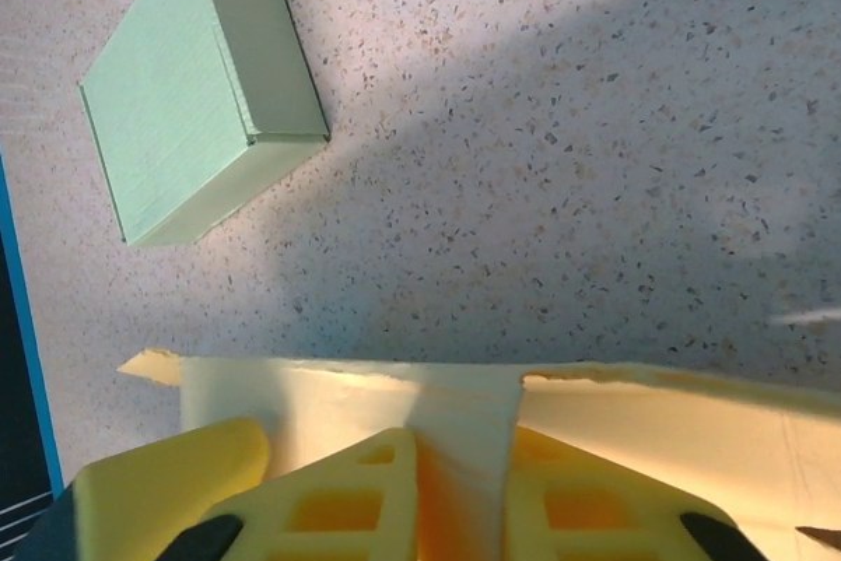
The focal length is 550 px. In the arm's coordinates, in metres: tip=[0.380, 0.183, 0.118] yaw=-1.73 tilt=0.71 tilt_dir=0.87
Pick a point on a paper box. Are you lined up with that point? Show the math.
Paper box: at (700, 414)
Spot straight below the gripper: (651, 323)
Offset right in the picture ≈ 0.021 m
Offset up in the picture ≈ -0.018 m
Picture right, in the arm's axes = (cos(yaw), sin(yaw)) = (cos(-1.73), sin(-1.73)) = (-0.159, -0.987)
Picture up, in the arm's axes = (-sin(yaw), cos(yaw)) = (0.987, -0.159)
Move = offset right * picture right + offset up * picture up = 0.021 * (-0.159, -0.987) + (-0.018) * (0.987, -0.159) = (-0.021, -0.018) m
Target = tip + move = (0.380, 0.183) + (-0.021, -0.018) = (0.359, 0.165) m
Length of the move = sqrt((-0.021)^2 + (-0.018)^2) = 0.028 m
Lined up (within 0.02 m)? 0.028 >= 0.02, so no
